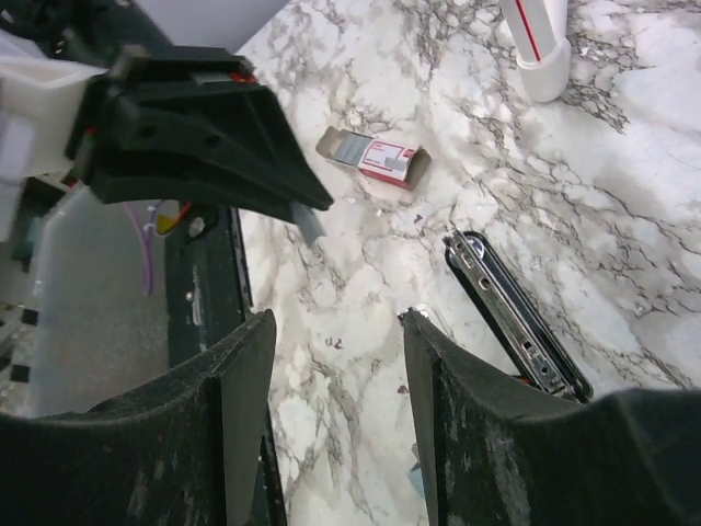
Seen from the camera, pixel (x=100, y=210) lies at a depth of 823 mm.
The z-distance from the camera to pixel (x=25, y=362) is 767 mm.
The depth of pixel (x=46, y=48) is 213 mm.
Along the camera's viewing axis, pixel (x=372, y=243) is 414 mm out.
The depth of pixel (x=306, y=182) is 251 mm.
